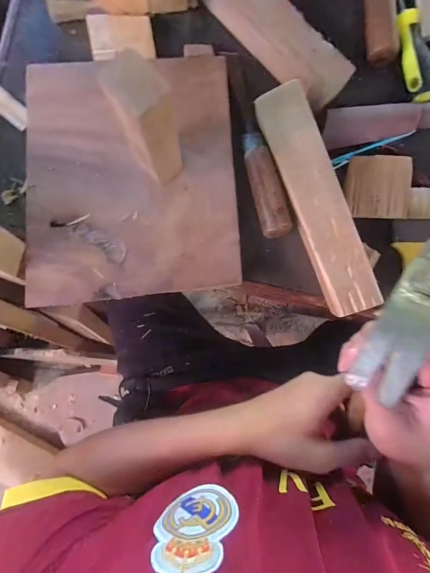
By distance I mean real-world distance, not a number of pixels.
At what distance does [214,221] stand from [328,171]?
0.413 ft

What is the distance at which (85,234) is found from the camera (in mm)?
330

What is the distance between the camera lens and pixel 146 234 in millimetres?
332

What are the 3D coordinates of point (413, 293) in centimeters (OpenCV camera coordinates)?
(10.9, 0.4, 16.9)

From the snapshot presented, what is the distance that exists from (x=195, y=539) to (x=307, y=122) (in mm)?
360

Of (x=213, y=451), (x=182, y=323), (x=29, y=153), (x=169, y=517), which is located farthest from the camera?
(x=182, y=323)

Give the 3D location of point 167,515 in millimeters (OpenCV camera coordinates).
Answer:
(-35, 165, 217)

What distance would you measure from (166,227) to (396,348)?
0.247 metres

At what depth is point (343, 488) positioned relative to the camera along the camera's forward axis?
0.820ft

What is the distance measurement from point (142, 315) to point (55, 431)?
0.750 meters

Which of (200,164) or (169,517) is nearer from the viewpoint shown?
(169,517)

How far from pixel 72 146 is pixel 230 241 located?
20.0 cm

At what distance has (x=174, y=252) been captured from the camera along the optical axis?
1.090 ft

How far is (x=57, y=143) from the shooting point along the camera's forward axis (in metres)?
0.329

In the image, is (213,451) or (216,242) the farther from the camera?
(216,242)

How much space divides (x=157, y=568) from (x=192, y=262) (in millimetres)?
247

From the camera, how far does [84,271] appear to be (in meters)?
0.325

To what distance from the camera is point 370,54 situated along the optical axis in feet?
1.160

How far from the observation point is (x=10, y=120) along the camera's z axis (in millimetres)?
348

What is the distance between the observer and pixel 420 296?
167 millimetres

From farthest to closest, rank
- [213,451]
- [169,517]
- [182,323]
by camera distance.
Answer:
[182,323], [213,451], [169,517]

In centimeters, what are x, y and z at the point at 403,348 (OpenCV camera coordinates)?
(9.8, 3.3, 16.0)

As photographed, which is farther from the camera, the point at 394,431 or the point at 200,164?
the point at 200,164
